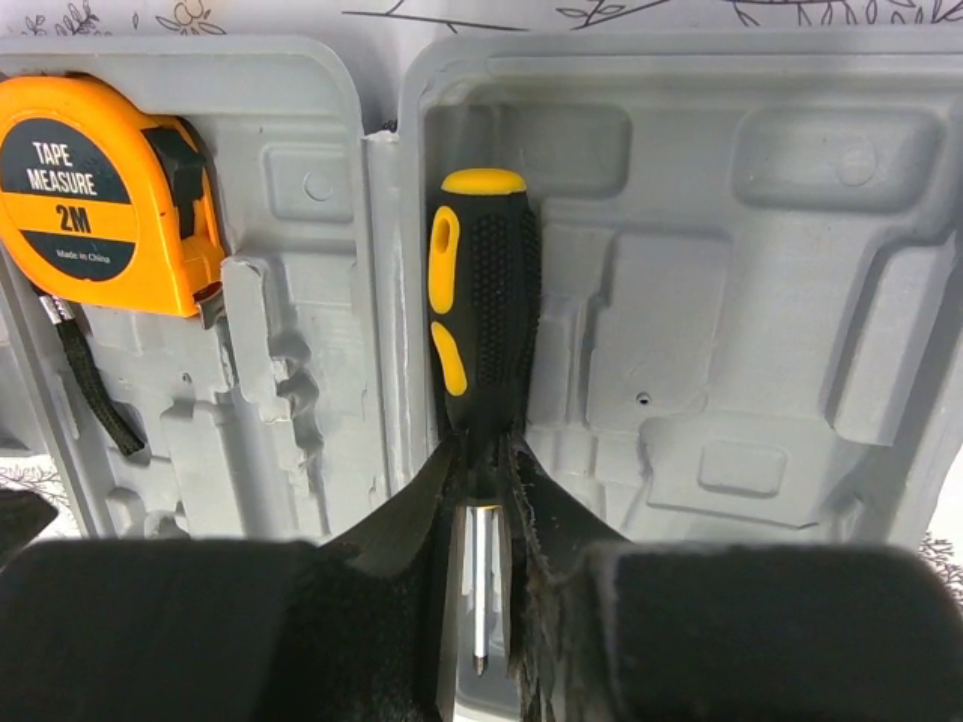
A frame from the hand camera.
Operator: Which gripper side, right or left, should face away from the tape measure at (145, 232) for a sideways push, as the camera sees it? Return JSON.
Robot: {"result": "right"}
Operator: To move the tape measure away from the middle of the image, do I slide it right or left? Return JSON.
Robot: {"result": "left"}
